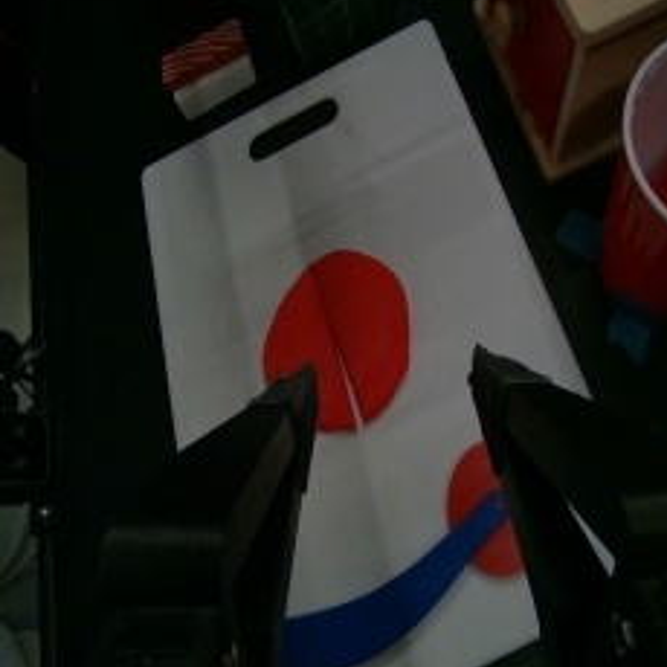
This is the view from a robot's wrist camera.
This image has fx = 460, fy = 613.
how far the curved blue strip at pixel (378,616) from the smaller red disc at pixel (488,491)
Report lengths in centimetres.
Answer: 9.2 cm
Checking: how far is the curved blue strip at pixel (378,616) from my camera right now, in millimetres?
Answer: 286 mm
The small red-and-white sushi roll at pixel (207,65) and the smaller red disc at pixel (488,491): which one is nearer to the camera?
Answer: the smaller red disc
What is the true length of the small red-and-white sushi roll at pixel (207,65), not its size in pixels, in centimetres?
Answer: 8.0 cm
